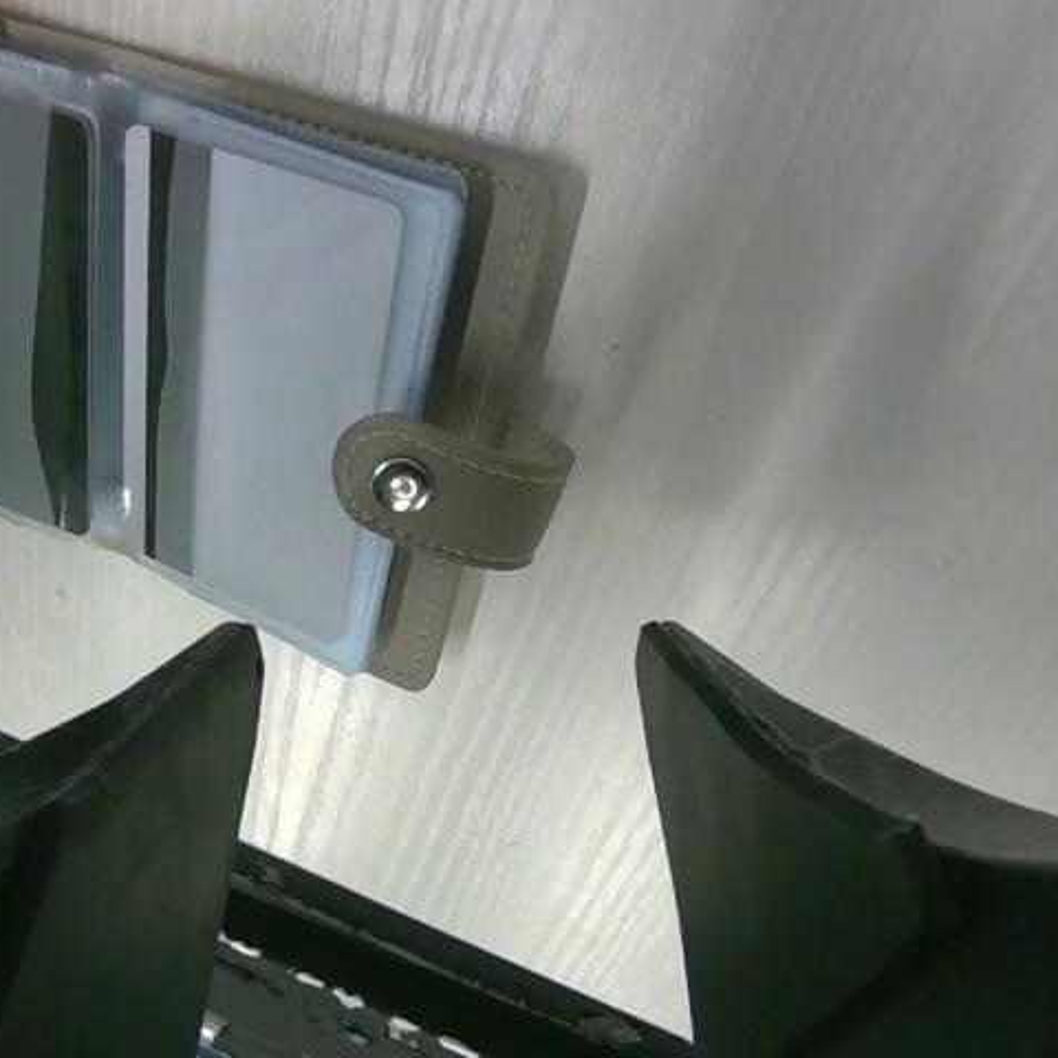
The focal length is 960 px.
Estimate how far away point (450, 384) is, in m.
0.16
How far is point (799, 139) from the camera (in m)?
0.14
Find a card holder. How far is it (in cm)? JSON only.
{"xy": [159, 298], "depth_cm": 16.9}
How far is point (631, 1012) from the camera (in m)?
0.24
